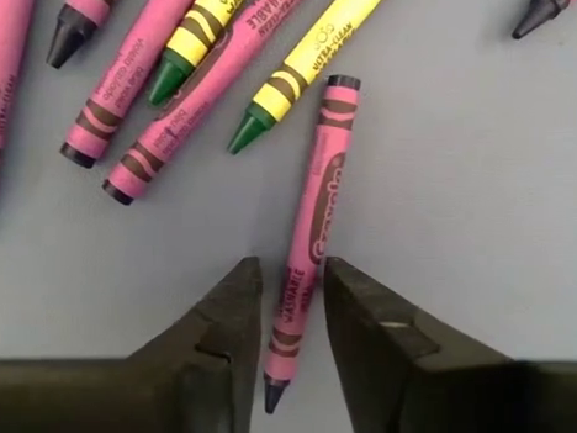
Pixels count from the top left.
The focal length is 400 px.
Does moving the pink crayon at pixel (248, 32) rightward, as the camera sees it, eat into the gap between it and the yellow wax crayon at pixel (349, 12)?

yes

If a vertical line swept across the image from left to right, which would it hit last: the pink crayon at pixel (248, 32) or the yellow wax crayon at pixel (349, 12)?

the yellow wax crayon

